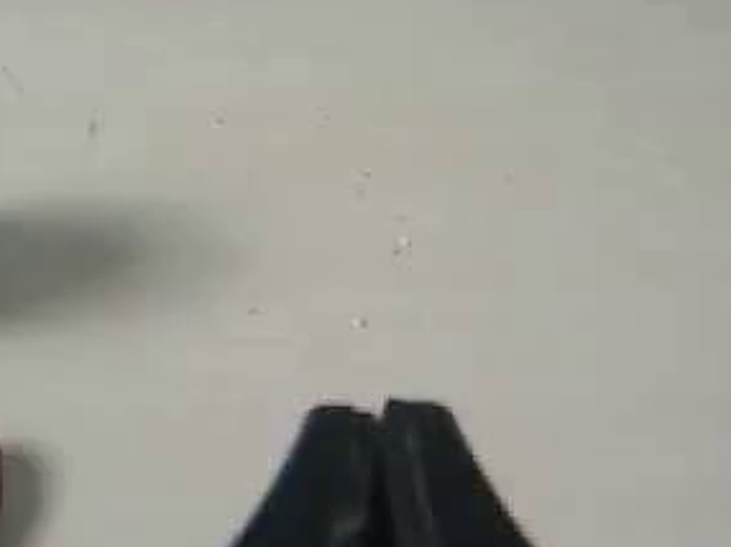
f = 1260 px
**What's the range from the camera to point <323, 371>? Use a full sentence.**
From the lens, point <323, 371> is about 40.1 cm away.

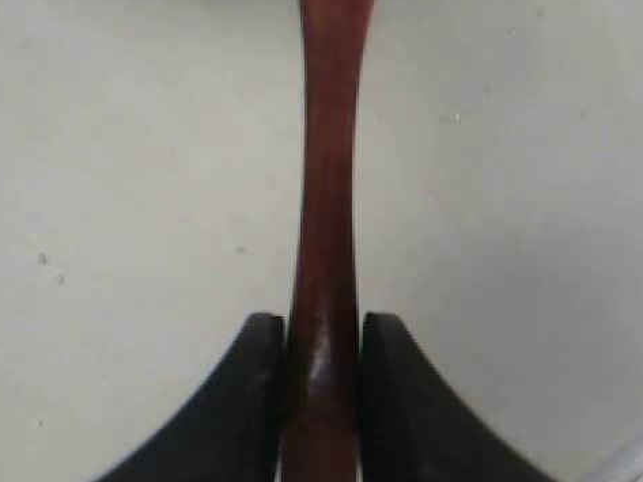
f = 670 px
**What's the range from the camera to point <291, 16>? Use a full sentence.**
From the lens, point <291, 16> is about 20.9 cm away.

